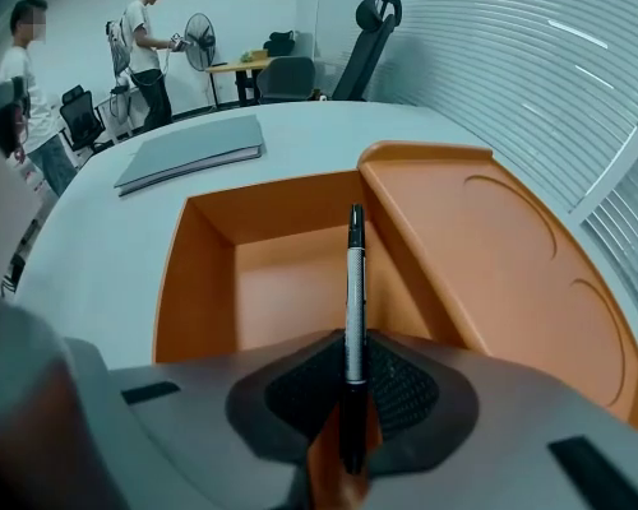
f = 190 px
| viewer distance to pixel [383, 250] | 6.0 inches |
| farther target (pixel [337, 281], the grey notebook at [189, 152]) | The grey notebook at [189, 152] |
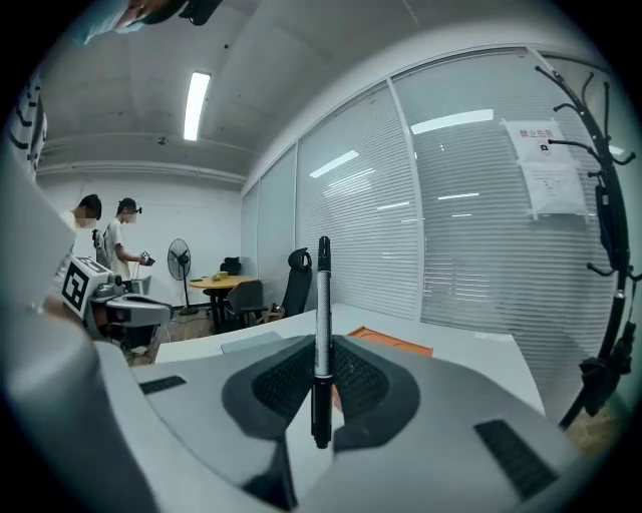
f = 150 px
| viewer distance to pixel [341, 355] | 3.5 inches |
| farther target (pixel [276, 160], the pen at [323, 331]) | Pixel [276, 160] |
